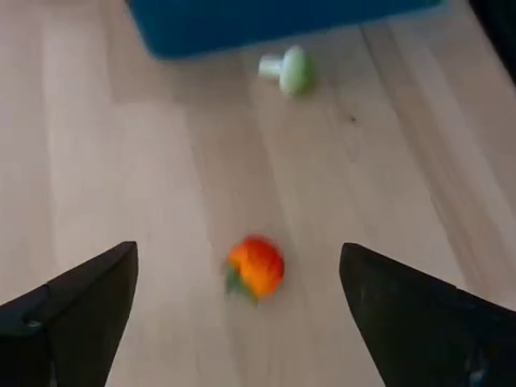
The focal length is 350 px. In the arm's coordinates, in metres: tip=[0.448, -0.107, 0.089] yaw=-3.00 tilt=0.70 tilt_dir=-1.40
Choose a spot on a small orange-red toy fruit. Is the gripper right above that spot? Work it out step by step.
Small orange-red toy fruit: at (256, 266)
Going straight down, the gripper lands at: (231, 289)
Gap right in the image ≈ 0.012 m
Gap up in the image ≈ 0.009 m
Image right, in the arm's axes = (cos(yaw), sin(yaw)) = (cos(-3.00), sin(-3.00)) = (-0.990, -0.141)
Image up, in the arm's axes = (-sin(yaw), cos(yaw)) = (0.141, -0.990)
Move = gap right × image right + gap up × image up = 0.012 × (-0.990, -0.141) + 0.009 × (0.141, -0.990) = (-0.011, -0.011) m
New position = tip + move = (0.448, -0.107) + (-0.011, -0.011) = (0.437, -0.118) m
Distance to move = √((-0.011)² + (-0.011)²) = 0.016 m
Lined up (within 0.02 m)? 0.016 < 0.02, so yes
